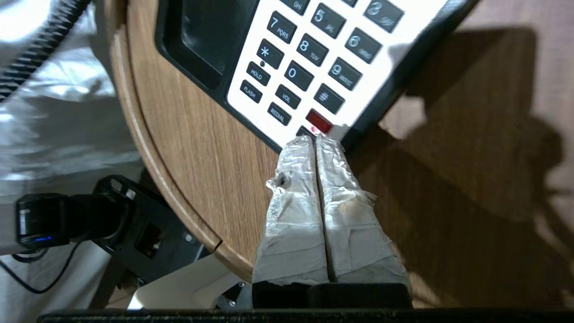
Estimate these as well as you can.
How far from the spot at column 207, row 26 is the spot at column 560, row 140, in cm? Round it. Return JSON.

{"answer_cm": 20}

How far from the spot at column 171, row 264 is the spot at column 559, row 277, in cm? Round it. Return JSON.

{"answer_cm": 53}

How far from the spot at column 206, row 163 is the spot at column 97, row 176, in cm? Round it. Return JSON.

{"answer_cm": 48}

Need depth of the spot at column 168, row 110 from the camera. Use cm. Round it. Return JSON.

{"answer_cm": 25}

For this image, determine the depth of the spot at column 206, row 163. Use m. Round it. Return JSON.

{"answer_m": 0.25}

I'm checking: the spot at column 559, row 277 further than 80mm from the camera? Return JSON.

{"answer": true}

